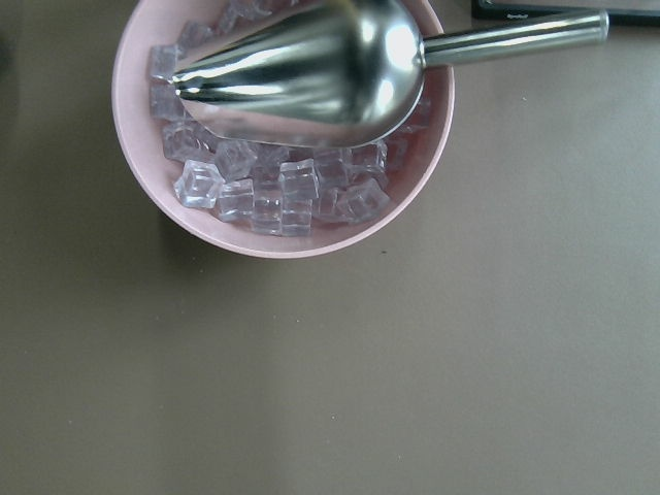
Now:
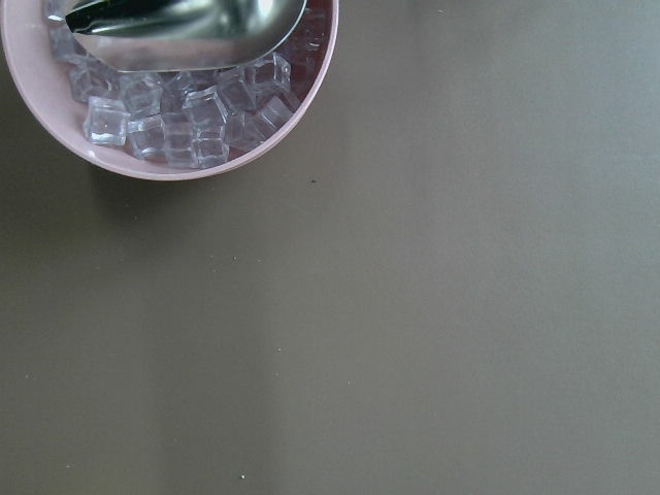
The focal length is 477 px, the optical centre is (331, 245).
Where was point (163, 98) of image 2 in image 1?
[256, 165]
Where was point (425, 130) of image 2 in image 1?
[499, 213]
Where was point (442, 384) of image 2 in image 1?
[493, 468]
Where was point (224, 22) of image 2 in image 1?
[336, 107]
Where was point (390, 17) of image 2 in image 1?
[474, 98]
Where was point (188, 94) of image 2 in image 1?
[281, 164]
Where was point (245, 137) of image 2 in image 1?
[336, 213]
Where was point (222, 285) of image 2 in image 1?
[281, 347]
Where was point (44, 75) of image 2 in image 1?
[142, 132]
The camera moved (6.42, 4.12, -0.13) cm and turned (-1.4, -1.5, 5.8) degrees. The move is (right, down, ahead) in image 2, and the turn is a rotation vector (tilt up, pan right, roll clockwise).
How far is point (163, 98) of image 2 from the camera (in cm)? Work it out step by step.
Match in image 1: (256, 165)
Lens distortion: small
Without the rotation = (256, 165) rotated by (1.4, 1.5, -5.8) degrees = (260, 161)
Shift in x = 260 − 163 = 97 px
Pixels from centre = 260 − 331 = -71 px
Depth = (focal length × move right − pixels from centre × move ahead) / shift = (477 × 6.42 − (-71) × (-0.13)) / 97 = (3062.34 − 9.23) / 97 = 3053.11 / 97 = 31.5 cm
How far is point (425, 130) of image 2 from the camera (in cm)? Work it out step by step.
Match in image 1: (499, 213)
Lens distortion: small
Without the rotation = (499, 213) rotated by (1.4, 1.5, -5.8) degrees = (509, 183)
Shift in x = 509 − 425 = 84 px
Pixels from centre = 509 − 331 = 178 px
Depth = (focal length × move right − pixels from centre × move ahead) / shift = (477 × 6.42 − 178 × (-0.13)) / 84 = (3062.34 − (-23.14)) / 84 = 3085.48 / 84 = 36.7 cm
